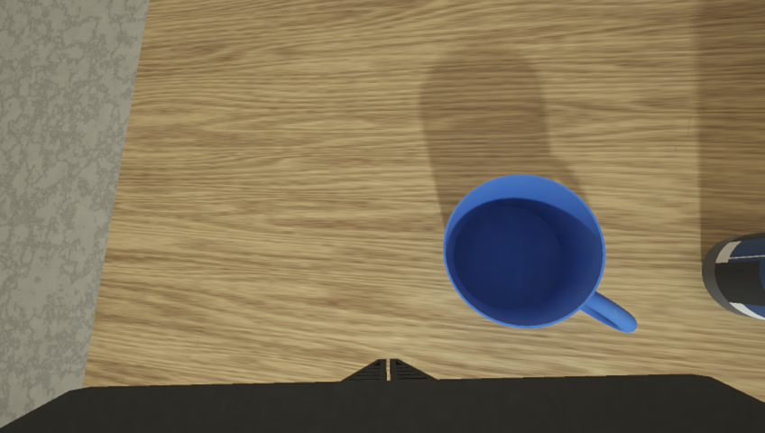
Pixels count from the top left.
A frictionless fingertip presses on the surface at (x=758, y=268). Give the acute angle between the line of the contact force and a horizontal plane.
0 deg.
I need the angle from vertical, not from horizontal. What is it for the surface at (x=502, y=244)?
90 deg.
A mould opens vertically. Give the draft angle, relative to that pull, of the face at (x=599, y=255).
2 deg.
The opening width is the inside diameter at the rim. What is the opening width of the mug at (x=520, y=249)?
8.4 cm.
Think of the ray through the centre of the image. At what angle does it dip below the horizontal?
74 deg.
